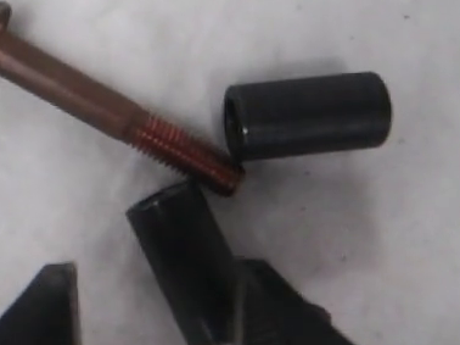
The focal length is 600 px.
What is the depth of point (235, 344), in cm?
11.2
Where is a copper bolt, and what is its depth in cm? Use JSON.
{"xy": [76, 93], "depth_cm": 13.0}
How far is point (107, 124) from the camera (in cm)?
13.1
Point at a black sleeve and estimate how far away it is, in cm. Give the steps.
Position in the image: (184, 263)
Endpoints: (157, 283), (229, 249)
Apparent size = sqrt((229 - 157)^2 + (283 - 249)^2) = 80 px
Physical size ≈ 1.7 cm
Depth = focal length * physical size / apparent size = 600 * 1.7 / 80 = 12.8 cm
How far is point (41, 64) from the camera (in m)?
0.130
